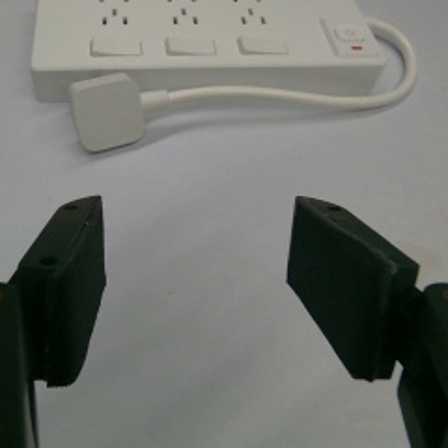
Sweeping a sheet leftward across the whole view, which ends up covered last: the plug or the white power strip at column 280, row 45?
the plug

Pushing the white power strip over toward the plug: left or right, camera view?
left

